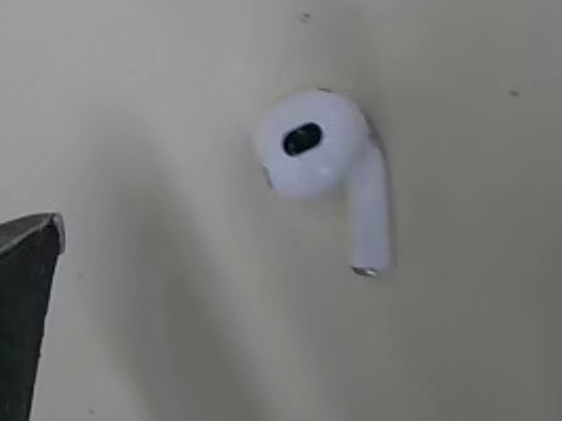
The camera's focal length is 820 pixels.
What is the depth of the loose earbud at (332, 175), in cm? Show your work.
Physical span ≈ 3.2 cm
Opposite edges: (292, 96), (381, 273)
Span in the image = √((381 - 292)² + (273 - 96)²) = 198 px
Distance = focal length · physical span / span in the image = 820 · 3.2 / 198 = 13.3 cm
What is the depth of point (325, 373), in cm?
14.2
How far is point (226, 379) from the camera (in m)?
0.143
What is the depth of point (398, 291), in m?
0.137
